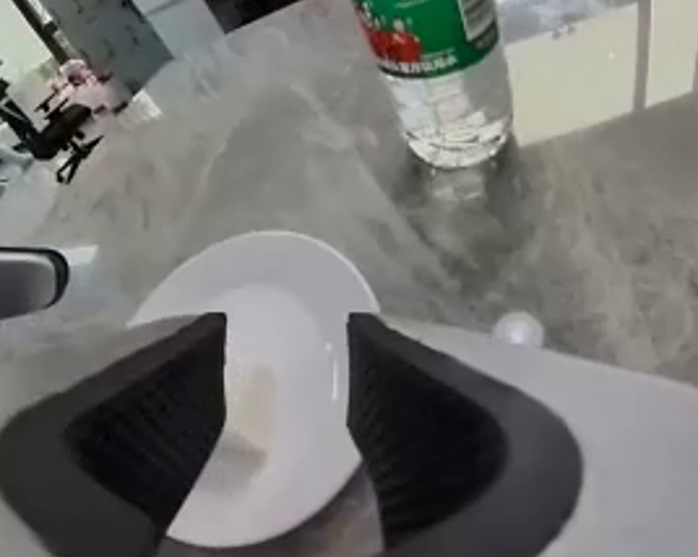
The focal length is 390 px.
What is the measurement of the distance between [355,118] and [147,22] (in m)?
3.02

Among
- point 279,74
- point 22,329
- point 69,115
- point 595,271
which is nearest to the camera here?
point 595,271

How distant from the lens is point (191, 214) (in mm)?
283

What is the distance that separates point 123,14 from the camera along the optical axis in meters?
2.16

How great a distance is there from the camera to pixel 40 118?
2477 mm

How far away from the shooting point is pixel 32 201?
114.30 inches

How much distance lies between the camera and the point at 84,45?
236.8 cm

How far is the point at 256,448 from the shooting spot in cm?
18.0

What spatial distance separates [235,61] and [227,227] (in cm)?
27.7

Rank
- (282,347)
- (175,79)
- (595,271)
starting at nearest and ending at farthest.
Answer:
1. (595,271)
2. (282,347)
3. (175,79)

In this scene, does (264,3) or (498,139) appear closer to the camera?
(498,139)

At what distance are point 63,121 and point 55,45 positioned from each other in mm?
1726

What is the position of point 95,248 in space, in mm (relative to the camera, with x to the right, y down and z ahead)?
(-215, -12, 301)

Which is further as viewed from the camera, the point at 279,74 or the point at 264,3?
the point at 264,3

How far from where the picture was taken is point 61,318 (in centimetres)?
26.9

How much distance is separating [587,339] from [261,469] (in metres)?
0.14

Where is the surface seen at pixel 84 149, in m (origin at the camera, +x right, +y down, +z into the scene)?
(-2.236, -0.949, 2.735)

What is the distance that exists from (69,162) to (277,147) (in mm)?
3553

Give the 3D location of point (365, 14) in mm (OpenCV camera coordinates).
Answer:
(11, -112, 144)

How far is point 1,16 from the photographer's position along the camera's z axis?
101.74 inches

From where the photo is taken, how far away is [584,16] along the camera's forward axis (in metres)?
0.24

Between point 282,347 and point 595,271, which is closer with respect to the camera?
point 595,271
